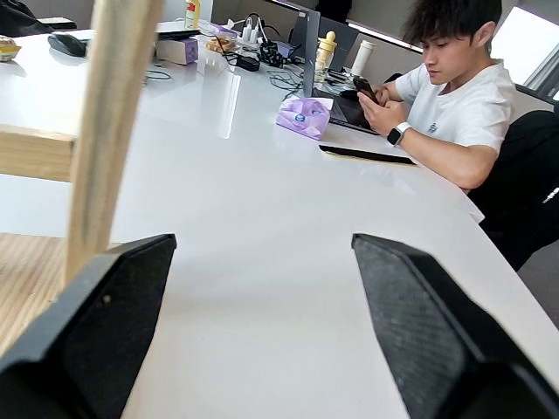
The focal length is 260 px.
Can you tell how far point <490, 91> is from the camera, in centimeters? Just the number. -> 65.7
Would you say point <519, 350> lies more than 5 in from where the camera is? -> Nope.
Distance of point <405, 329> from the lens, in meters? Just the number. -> 0.067
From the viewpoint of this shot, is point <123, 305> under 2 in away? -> Nope.
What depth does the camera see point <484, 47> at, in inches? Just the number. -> 26.2
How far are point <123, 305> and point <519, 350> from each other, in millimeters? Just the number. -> 86
